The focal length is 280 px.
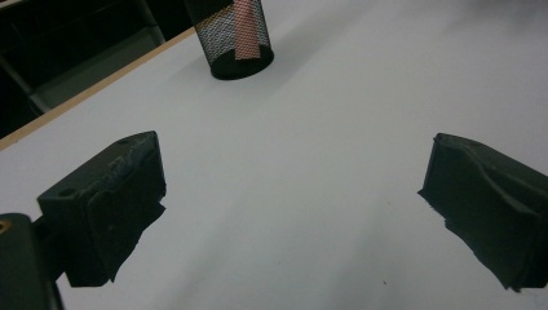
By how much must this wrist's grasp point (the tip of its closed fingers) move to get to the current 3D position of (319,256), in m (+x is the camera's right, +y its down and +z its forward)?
(0.015, 0.054, 0.043)

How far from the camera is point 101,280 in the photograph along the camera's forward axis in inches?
2.56

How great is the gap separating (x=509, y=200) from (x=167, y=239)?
18.1 centimetres

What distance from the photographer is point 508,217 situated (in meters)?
0.061

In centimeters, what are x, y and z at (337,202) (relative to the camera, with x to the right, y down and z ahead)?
(4.1, 3.0, 17.8)

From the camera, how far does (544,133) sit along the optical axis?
0.598 ft

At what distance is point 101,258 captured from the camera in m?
0.063

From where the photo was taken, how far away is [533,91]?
21.4 centimetres

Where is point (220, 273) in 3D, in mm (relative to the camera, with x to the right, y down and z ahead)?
(-31, 68, 160)

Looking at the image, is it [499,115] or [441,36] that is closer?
[499,115]

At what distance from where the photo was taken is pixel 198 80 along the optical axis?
356mm

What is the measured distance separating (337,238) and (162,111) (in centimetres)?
24.7

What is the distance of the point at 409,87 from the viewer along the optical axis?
252mm

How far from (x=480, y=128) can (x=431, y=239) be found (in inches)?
4.04

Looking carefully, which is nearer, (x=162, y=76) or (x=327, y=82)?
(x=327, y=82)

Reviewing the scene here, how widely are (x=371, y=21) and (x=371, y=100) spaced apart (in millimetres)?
190

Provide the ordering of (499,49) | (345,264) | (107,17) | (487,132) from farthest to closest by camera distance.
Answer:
(107,17)
(499,49)
(487,132)
(345,264)

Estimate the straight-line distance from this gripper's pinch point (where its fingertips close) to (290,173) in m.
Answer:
0.095

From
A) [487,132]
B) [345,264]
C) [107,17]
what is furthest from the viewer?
[107,17]

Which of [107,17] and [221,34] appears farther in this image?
[107,17]

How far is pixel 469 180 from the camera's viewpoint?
0.071 metres

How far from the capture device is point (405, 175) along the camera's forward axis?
182 millimetres

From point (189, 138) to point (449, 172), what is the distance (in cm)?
23.0

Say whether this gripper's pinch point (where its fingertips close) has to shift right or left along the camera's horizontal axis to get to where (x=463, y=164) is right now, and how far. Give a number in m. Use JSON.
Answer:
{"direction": "right", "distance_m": 0.040}

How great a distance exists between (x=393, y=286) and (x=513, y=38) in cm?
29.0

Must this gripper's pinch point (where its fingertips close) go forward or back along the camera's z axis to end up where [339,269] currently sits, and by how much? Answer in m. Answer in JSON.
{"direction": "forward", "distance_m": 0.035}

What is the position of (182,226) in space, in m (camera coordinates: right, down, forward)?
(-0.062, 0.049, 0.191)
